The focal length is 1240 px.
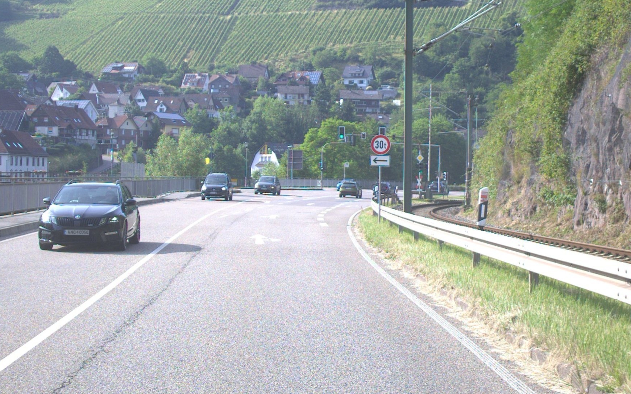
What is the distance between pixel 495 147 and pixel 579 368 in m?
63.1

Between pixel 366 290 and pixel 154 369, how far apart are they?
24.8 feet

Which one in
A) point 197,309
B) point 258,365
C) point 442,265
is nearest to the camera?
point 258,365

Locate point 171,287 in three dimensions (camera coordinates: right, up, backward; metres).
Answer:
(-2.03, -1.27, -17.53)

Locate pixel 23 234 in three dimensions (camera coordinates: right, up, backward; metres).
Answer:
(-7.51, -0.94, -31.80)

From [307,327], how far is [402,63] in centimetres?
2411

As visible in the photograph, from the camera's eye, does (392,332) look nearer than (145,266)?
Yes

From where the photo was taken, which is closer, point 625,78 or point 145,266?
point 145,266

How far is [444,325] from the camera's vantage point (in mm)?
13128

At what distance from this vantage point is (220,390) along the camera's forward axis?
907 cm

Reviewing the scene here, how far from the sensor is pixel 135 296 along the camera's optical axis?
53.0 ft

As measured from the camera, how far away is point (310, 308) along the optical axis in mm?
14947

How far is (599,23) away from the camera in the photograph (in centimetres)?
4696

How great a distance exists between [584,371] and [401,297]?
7.21m

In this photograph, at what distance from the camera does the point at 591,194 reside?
4209 centimetres

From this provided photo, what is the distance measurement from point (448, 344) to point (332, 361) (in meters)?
1.54

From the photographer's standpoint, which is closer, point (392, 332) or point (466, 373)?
point (466, 373)

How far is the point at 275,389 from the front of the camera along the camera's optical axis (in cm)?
922

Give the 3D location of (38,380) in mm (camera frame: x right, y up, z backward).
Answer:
(-2100, -1385, -9401)

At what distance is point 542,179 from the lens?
5308 cm

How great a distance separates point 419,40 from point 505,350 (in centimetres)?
2817

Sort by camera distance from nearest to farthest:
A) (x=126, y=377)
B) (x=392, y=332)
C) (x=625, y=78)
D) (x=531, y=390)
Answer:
(x=531, y=390) < (x=126, y=377) < (x=392, y=332) < (x=625, y=78)

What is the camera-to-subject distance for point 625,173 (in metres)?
40.1
